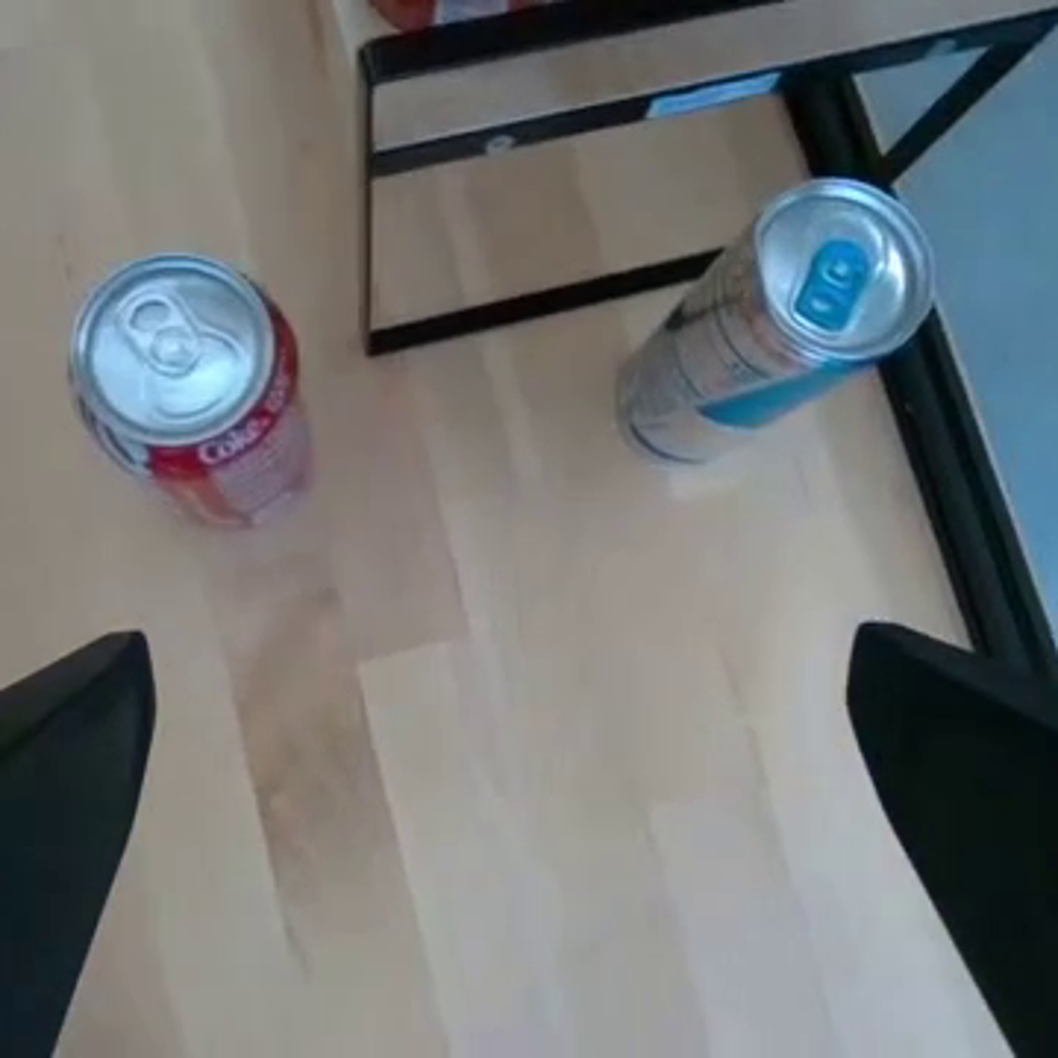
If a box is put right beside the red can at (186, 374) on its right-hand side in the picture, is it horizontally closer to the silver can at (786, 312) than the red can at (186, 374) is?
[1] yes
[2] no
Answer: [1]
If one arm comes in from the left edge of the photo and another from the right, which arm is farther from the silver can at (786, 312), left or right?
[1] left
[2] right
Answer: [1]
